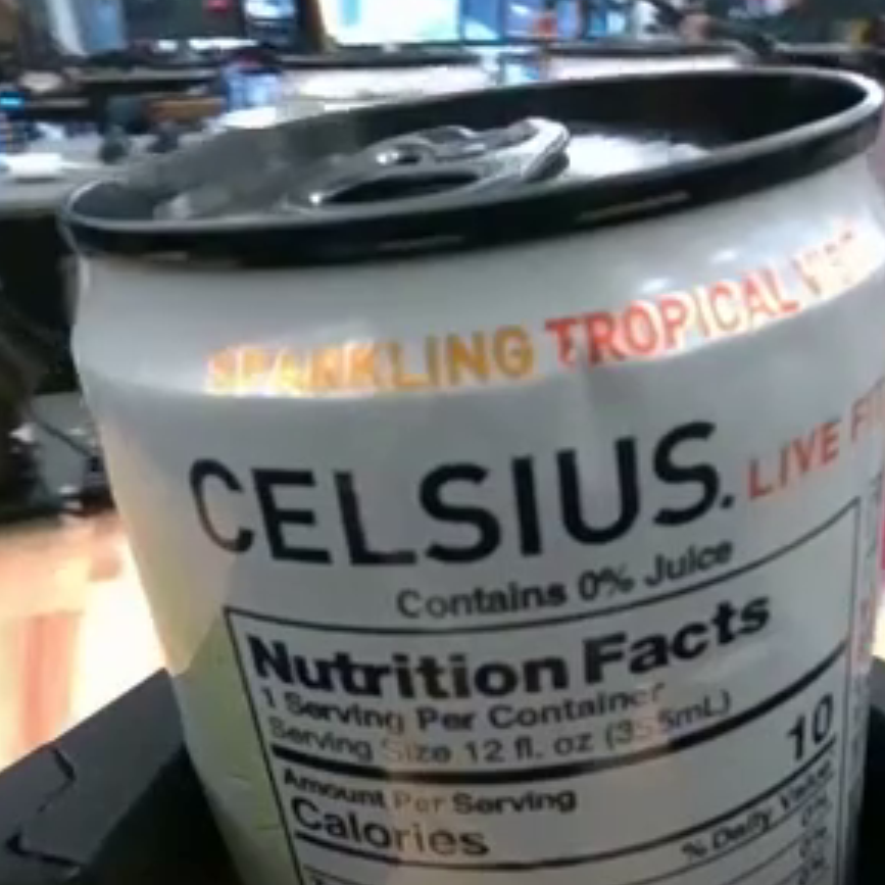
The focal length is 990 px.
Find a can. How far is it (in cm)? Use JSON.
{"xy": [485, 335], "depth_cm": 5.3}
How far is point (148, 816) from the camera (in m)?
0.07
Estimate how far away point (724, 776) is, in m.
0.07
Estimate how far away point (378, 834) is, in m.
0.07
